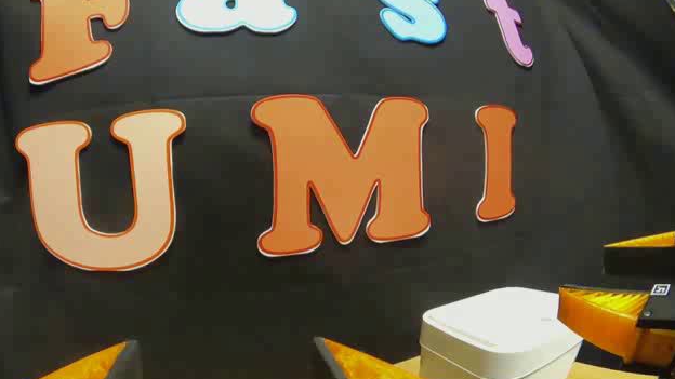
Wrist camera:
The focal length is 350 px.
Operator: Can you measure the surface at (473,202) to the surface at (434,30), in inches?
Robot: About 16.4 inches.
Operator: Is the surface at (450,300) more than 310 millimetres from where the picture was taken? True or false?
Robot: True.
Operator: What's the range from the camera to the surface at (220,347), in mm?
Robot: Maybe 510 millimetres.
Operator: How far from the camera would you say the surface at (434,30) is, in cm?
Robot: Somewhere near 67.8 centimetres.
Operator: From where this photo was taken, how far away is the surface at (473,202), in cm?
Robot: I'd estimate 69.4 centimetres.
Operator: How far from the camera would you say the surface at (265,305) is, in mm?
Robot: 539 millimetres or so.
